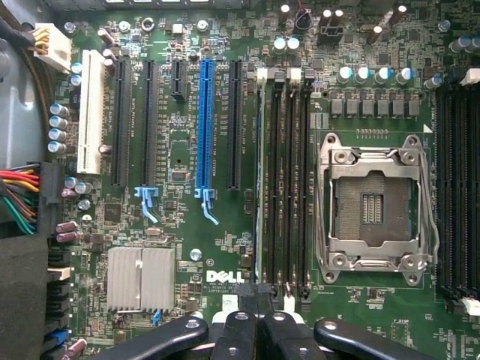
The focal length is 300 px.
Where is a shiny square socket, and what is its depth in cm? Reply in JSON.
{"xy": [373, 210], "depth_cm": 20.3}
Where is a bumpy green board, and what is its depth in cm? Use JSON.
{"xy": [180, 151], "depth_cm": 21.4}
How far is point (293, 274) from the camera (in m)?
0.202
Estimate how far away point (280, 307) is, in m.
0.198
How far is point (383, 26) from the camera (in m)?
0.210
